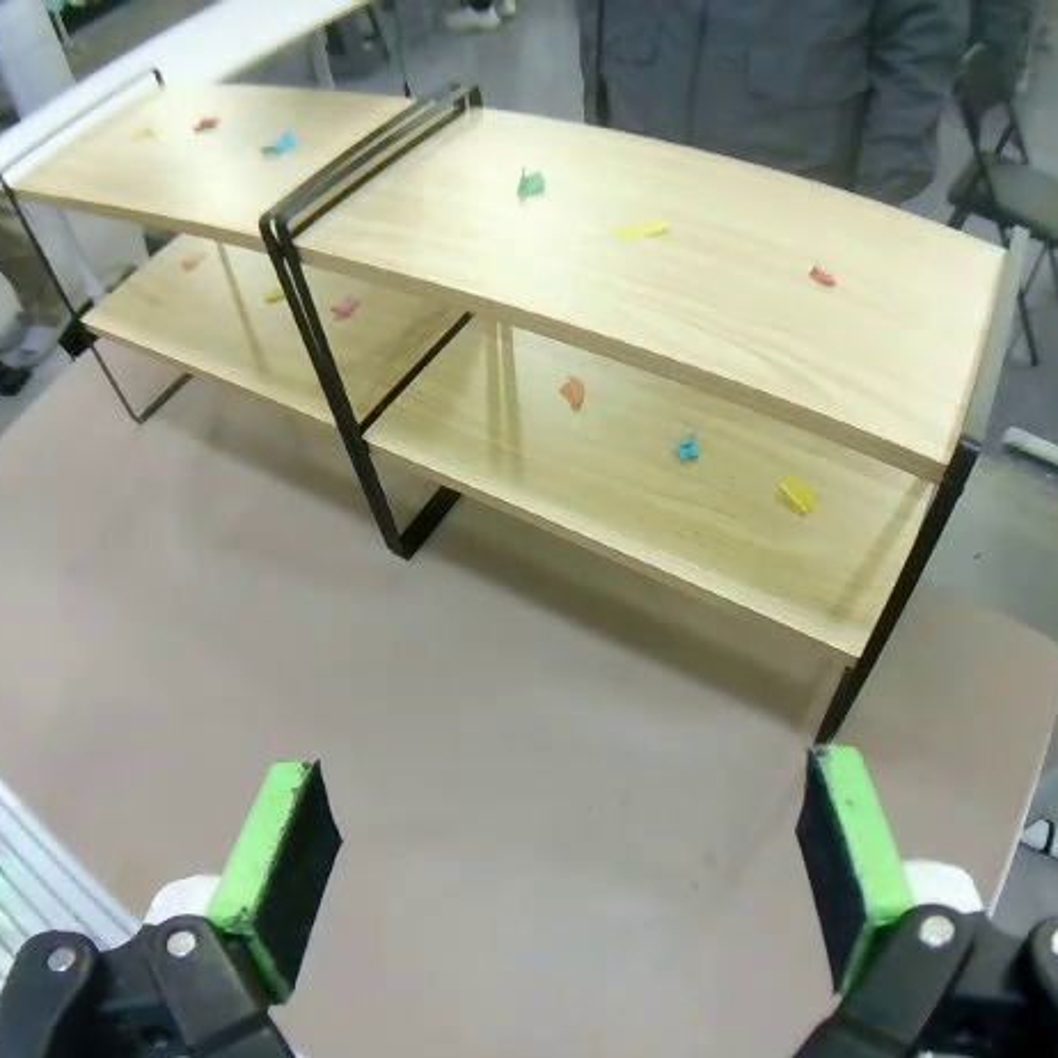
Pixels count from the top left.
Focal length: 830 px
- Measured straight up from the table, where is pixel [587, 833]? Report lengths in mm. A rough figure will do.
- 0 millimeters
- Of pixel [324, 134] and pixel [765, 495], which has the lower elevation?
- Pixel [765, 495]
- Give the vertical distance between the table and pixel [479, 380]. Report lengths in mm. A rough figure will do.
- 156 millimeters
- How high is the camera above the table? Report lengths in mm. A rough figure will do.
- 608 millimeters
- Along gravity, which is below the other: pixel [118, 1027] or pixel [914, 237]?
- Pixel [914, 237]
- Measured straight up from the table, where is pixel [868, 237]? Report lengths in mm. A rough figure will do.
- 337 millimeters
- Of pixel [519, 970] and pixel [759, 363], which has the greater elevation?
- Pixel [759, 363]
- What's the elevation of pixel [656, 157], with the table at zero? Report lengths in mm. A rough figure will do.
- 337 millimeters
